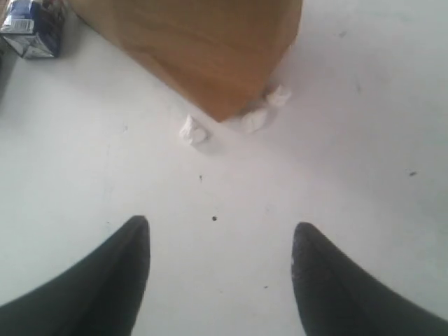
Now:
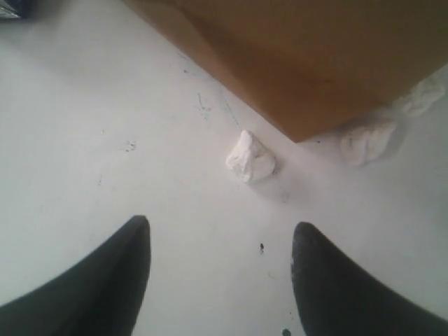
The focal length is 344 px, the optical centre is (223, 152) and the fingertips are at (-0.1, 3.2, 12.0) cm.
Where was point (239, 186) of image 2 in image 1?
[187, 146]
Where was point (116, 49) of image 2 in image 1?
[112, 74]
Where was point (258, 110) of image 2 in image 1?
[196, 105]
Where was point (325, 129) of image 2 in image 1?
[232, 114]
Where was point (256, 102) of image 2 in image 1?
[195, 100]
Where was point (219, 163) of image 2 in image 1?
[175, 134]
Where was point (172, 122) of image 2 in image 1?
[147, 112]
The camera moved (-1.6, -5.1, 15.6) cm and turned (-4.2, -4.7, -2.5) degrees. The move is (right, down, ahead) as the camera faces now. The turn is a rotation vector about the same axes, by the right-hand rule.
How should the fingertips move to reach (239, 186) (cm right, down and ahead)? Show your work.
In image 1: (187, 146)
Lens distortion: small
With the camera's turn undone = (187, 146) rotated by (4.2, 4.7, 2.5) degrees = (216, 120)
Shift in y = 120 - 186 = -66 px
Pixels from centre = 120 - 152 = -32 px
Depth = (focal length * move down - pixels from centre * move ahead) / shift = (344 * (-5.1) - (-32) * 15.6) / (-66) = (-1754.4 - (-499.2)) / (-66) = -1255.2 / (-66) = 19.0 cm
Right of the camera = (x - centre x) * depth / focal length = (239 - 223) * 19.0 / 344 = 0.9 cm
Down from the camera = (y - centre y) * depth / focal length = (186 - 152) * 19.0 / 344 = 1.9 cm
Offset = (right, down, depth) - fingertips = (0.9, 1.9, 19.0) - (-0.1, 3.2, 12.0) = (1.0, -1.3, 7.0) cm
If I closed now, would that point be between the fingertips? no
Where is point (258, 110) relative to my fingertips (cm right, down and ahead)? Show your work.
In image 1: (196, 105)
Lens distortion: small
With the camera's turn undone = (196, 105) rotated by (4.2, 4.7, 2.5) degrees = (227, 79)
Shift in x = 227 - 258 = -31 px
Pixels from centre = 227 - 223 = 4 px
Depth = (focal length * move right - pixels from centre * move ahead) / shift = (344 * (-1.6) - 4 * 15.6) / (-31) = (-550.4 - 62.4) / (-31) = -612.8 / (-31) = 19.8 cm
Right of the camera = (x - centre x) * depth / focal length = (258 - 223) * 19.8 / 344 = 2.0 cm
Down from the camera = (y - centre y) * depth / focal length = (110 - 152) * 19.8 / 344 = -2.4 cm
Offset = (right, down, depth) - fingertips = (2.0, -2.4, 19.8) - (-0.1, 3.2, 12.0) = (2.1, -5.6, 7.8) cm
If I closed now, would that point be between the fingertips? no
